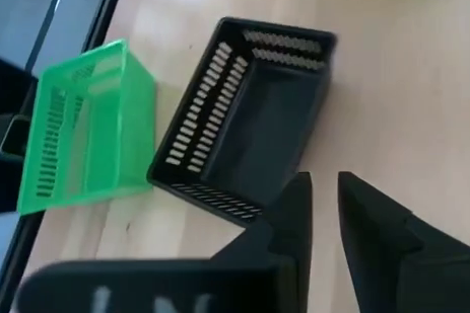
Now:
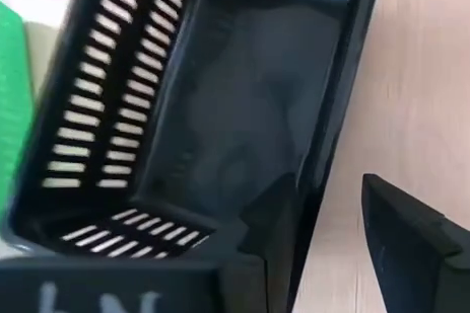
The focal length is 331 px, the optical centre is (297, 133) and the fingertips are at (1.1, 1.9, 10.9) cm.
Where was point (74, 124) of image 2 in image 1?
[183, 133]
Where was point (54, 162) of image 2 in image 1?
[172, 150]
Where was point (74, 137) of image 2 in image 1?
[182, 139]
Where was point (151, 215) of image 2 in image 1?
[210, 187]
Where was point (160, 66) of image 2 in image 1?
[226, 109]
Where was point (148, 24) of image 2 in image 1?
[222, 88]
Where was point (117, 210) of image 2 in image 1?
[194, 182]
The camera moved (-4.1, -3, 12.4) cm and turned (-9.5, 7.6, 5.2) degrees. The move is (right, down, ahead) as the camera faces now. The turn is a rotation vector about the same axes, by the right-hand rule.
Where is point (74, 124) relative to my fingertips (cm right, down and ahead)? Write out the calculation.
Match in image 1: (183, 133)
Lens distortion: small
Without the rotation = (183, 133) rotated by (9.5, -7.6, -5.2) degrees = (127, 89)
Shift in x = 127 - 74 = 53 px
Pixels from centre = 127 - 297 = -170 px
Depth = (focal length · move right - pixels from centre · move ahead) / shift = (331 · (-4.1) - (-170) · 12.4) / 53 = (-1357.1 - (-2108)) / 53 = 750.9 / 53 = 14.2 cm
Right of the camera = (x - centre x) · depth / focal length = (74 - 297) · 14.2 / 331 = -9.6 cm
Down from the camera = (y - centre y) · depth / focal length = (124 - 133) · 14.2 / 331 = -0.4 cm
From the fingertips = (right, down, depth) - fingertips = (-9.6, -0.4, 14.2) - (1.1, 1.9, 10.9) = (-10.7, -2.3, 3.3) cm
Between the fingers? no
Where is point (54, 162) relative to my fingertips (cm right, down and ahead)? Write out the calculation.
Match in image 1: (172, 150)
Lens distortion: small
Without the rotation = (172, 150) rotated by (9.5, -7.6, -5.2) degrees = (118, 108)
Shift in x = 118 - 54 = 64 px
Pixels from centre = 118 - 297 = -179 px
Depth = (focal length · move right - pixels from centre · move ahead) / shift = (331 · (-4.1) - (-179) · 12.4) / 64 = (-1357.1 - (-2219.6)) / 64 = 862.5 / 64 = 13.5 cm
Right of the camera ≈ -10.1 cm
Down from the camera ≈ 1.2 cm
From the fingertips = (right, down, depth) - fingertips = (-10.1, 1.2, 13.5) - (1.1, 1.9, 10.9) = (-11.2, -0.7, 2.6) cm
Between the fingers? no
